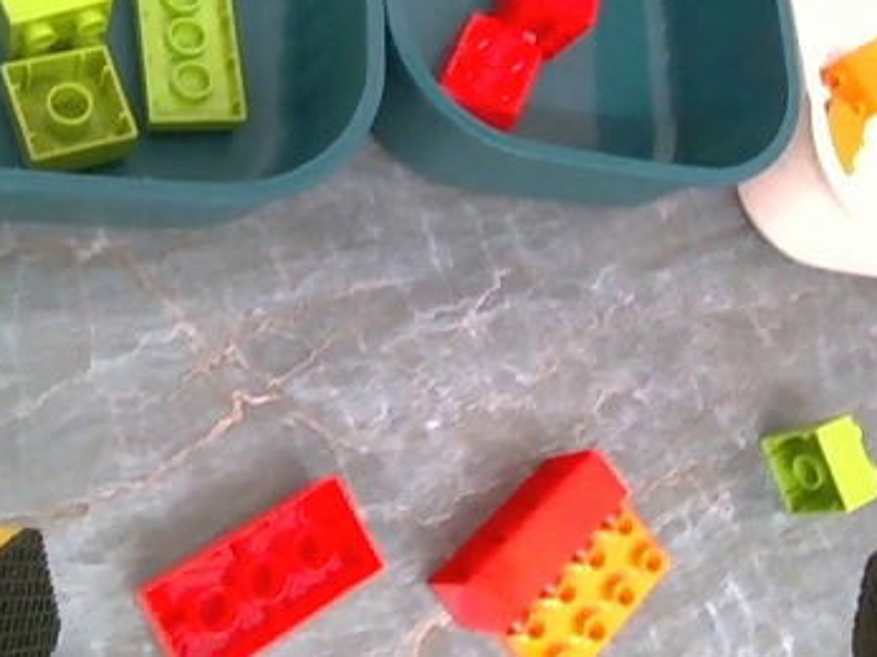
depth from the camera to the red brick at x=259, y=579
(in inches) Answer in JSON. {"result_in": 11.1}
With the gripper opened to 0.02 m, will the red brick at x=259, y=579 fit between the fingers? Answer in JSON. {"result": false}
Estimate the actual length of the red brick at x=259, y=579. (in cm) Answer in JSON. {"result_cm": 6.3}
